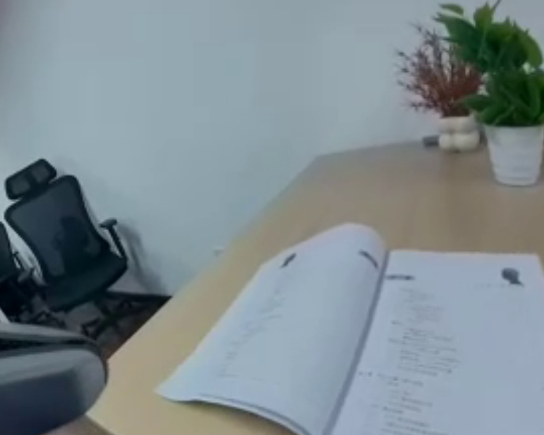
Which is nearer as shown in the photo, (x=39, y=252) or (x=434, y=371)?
(x=434, y=371)

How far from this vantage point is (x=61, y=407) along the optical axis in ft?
0.224

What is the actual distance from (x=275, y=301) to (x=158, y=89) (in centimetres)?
120.1

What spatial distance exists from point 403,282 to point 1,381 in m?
0.345

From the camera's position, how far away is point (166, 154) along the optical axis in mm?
1371

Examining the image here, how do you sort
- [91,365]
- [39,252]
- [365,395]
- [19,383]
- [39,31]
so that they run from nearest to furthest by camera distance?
1. [19,383]
2. [91,365]
3. [365,395]
4. [39,31]
5. [39,252]

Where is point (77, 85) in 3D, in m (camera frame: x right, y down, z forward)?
(-0.934, -0.750, 1.368)

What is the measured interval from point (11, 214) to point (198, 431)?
197.8 cm

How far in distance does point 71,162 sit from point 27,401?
2.009 metres

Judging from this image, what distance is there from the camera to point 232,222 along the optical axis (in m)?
1.392

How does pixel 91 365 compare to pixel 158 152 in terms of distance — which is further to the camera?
pixel 158 152

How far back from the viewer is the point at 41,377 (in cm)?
6.6

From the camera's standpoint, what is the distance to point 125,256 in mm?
1693

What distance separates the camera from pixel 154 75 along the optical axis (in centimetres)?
120.7

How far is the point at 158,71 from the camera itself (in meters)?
1.194

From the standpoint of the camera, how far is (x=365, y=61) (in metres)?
0.930

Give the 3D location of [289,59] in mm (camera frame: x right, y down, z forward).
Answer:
(75, -507, 1011)

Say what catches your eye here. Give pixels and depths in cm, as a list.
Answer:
- book (426, 357): 22.9 cm
